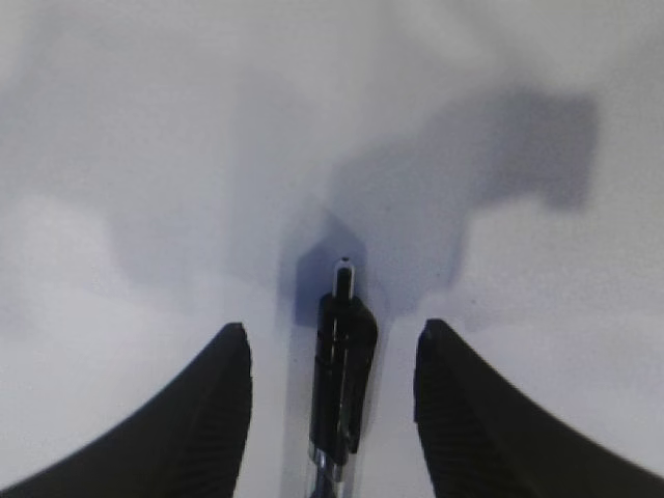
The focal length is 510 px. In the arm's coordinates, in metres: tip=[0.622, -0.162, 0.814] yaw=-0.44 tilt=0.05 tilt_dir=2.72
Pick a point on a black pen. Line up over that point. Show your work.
Black pen: pixel (342, 385)
Spot straight below the gripper: (330, 318)
Gap right in the image ≈ 0.003 m
Gap up in the image ≈ -0.018 m
Image right, in the arm's axes = (cos(yaw), sin(yaw)) = (cos(-0.44), sin(-0.44)) = (0.905, -0.426)
Image up, in the arm's axes = (-sin(yaw), cos(yaw)) = (0.426, 0.905)
Move = gap right × image right + gap up × image up = 0.003 × (0.905, -0.426) + (-0.018) × (0.426, 0.905) = (-0.005, -0.018) m
Goal = tip + move = (0.622, -0.162) + (-0.005, -0.018) = (0.617, -0.180) m
Length of the move = √((-0.005)² + (-0.018)²) = 0.019 m
Lined up already (within 0.02 m)? 0.019 < 0.02, so yes
